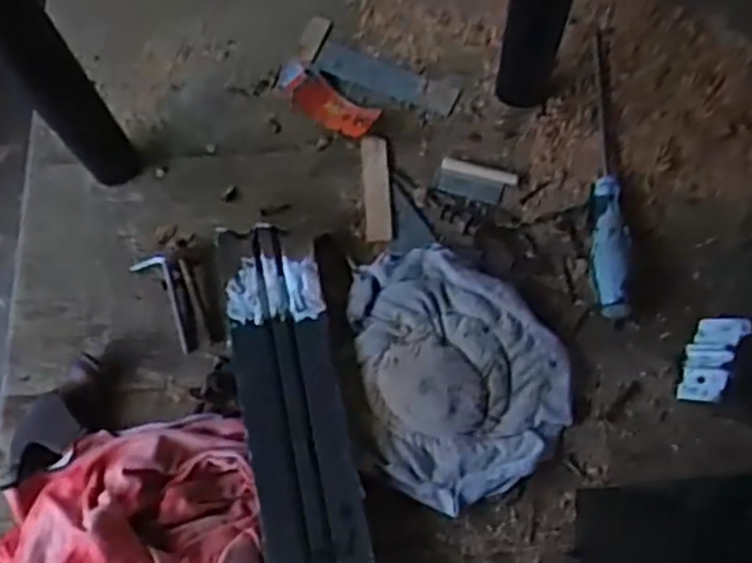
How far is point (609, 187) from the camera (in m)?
0.590
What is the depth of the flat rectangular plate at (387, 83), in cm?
64.9
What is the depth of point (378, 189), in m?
0.607
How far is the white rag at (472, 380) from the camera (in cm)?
55.5
